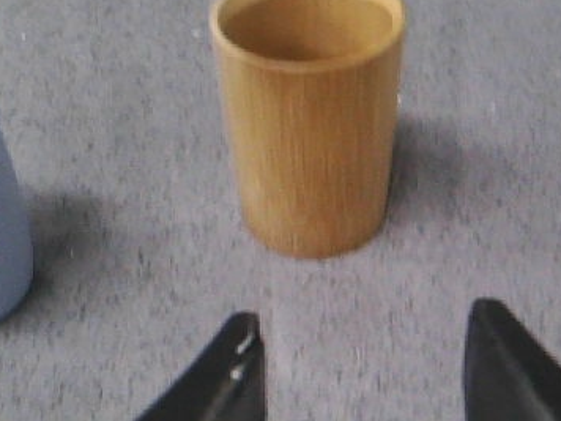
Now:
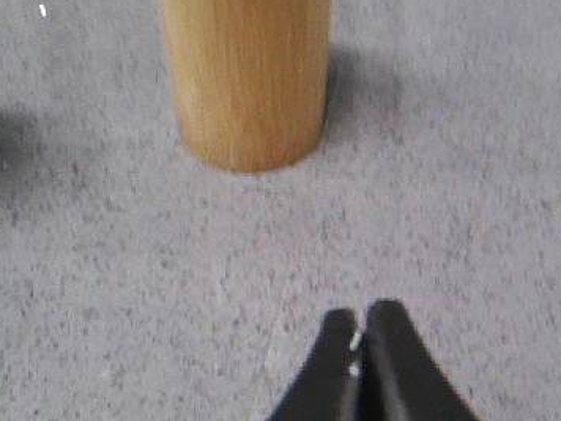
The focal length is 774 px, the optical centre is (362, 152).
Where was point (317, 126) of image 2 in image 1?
[381, 211]
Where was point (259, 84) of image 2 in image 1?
[323, 177]
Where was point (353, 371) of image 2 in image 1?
on the gripper
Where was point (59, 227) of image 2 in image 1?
[126, 322]
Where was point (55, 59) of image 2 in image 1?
[121, 137]
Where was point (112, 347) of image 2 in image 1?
out of view
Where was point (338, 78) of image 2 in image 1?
[400, 151]
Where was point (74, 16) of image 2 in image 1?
[138, 90]
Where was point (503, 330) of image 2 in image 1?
out of view
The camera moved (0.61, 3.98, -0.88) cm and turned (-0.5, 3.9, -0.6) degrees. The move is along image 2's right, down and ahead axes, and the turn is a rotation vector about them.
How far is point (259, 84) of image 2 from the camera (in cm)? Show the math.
Match in image 1: (323, 177)
Lens distortion: small
With the camera's turn undone = (323, 177) rotated by (0.5, -3.9, 0.6) degrees = (270, 170)
Parallax in y = 170 − 84 = 86 px
Pixels from centre = 170 − 152 = 18 px
Depth = (focal length × move down − pixels from centre × move ahead) ÷ parallax = (774 × 3.98 − 18 × (-0.88)) ÷ 86 = (3080.52 − (-15.84)) ÷ 86 = 3096.36 ÷ 86 = 36.0 cm
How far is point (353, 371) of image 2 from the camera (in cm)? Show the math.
Match in image 1: it moves with the camera, so can't triangulate
Depth by eye ≈ 9.2 cm
